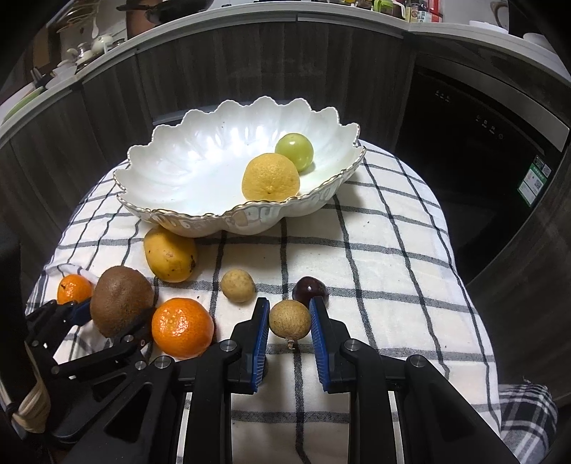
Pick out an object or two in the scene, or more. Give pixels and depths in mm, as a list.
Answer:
- small tan fruit (289, 318): 103 mm

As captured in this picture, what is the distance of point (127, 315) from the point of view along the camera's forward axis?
4.99 inches

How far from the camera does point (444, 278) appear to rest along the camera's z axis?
181mm

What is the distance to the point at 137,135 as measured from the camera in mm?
718

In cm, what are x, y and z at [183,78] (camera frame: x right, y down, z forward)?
(-38.4, -61.2, 56.1)

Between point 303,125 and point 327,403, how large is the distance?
337mm

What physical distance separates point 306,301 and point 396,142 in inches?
33.26

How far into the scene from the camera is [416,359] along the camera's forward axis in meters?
0.060

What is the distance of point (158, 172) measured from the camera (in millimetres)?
248

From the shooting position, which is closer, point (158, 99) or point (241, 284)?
point (241, 284)

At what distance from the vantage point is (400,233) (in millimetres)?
218

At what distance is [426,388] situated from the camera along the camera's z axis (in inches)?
1.82

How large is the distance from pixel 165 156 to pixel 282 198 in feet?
0.677

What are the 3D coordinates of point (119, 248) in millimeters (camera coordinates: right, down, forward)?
(-202, 3, 205)

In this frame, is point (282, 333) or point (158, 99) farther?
point (158, 99)

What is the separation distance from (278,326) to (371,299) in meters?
0.102

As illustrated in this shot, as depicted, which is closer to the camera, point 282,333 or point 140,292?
point 282,333

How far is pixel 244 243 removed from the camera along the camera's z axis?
0.211m
